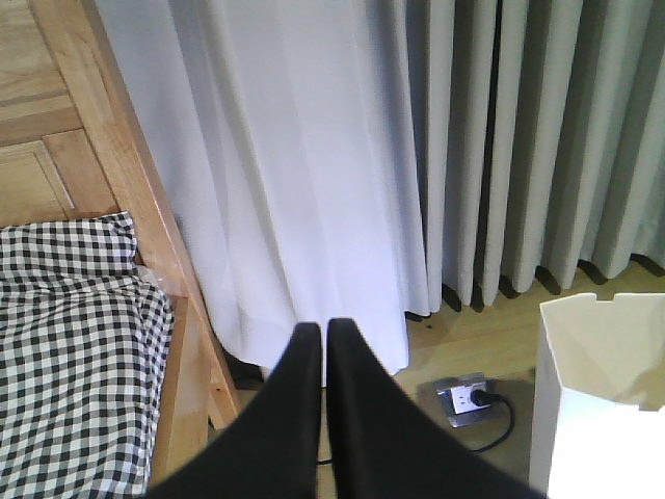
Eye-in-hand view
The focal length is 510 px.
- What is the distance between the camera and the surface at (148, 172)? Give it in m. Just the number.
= 0.841
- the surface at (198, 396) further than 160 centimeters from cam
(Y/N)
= N
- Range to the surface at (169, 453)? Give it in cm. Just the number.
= 70.2
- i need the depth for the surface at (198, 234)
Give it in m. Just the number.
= 0.993
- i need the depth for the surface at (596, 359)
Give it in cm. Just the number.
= 80.3
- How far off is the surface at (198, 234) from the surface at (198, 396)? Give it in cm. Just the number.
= 29.7
